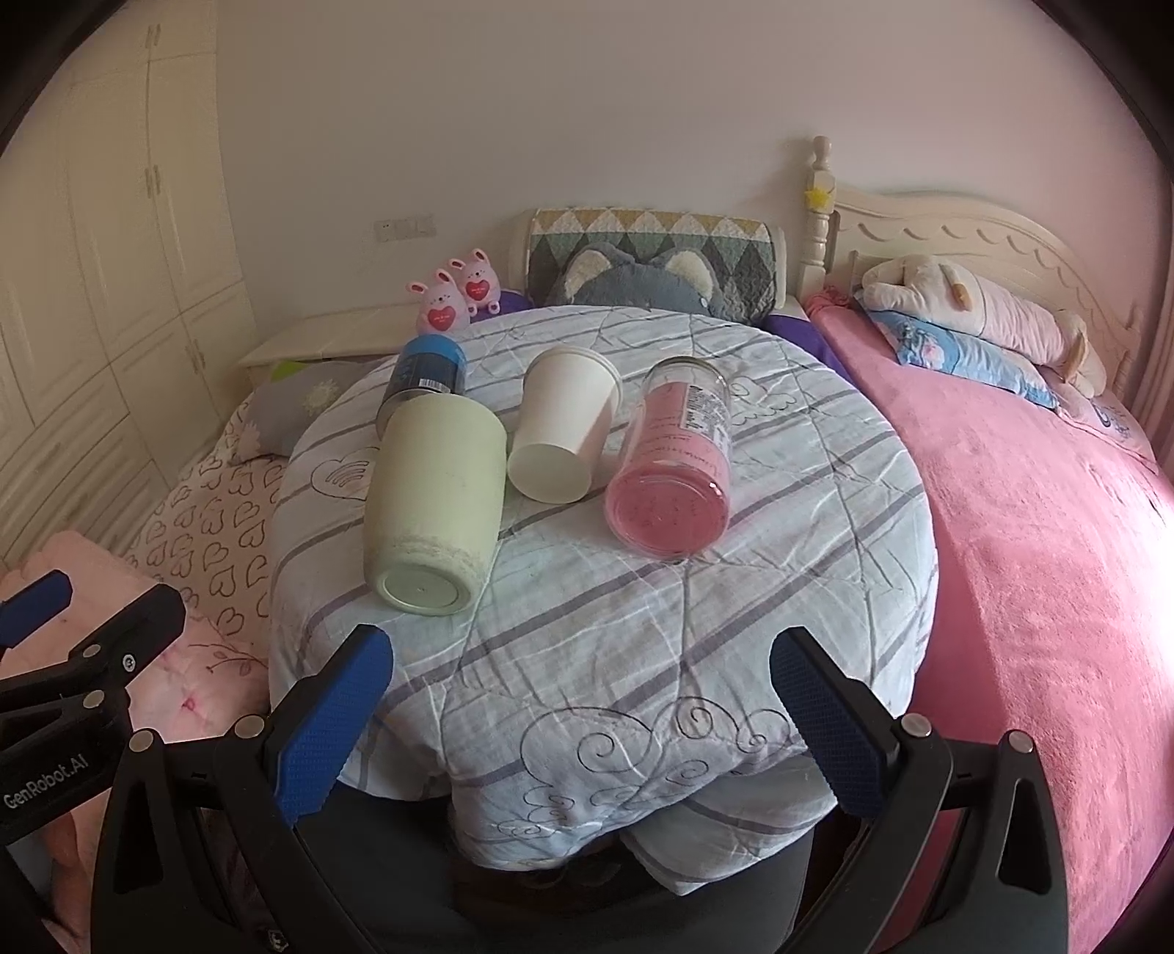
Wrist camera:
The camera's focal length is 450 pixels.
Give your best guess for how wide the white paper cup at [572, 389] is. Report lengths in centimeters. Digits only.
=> 5.7
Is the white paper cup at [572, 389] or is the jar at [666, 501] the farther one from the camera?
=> white paper cup
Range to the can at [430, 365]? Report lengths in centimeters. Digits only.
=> 32.6
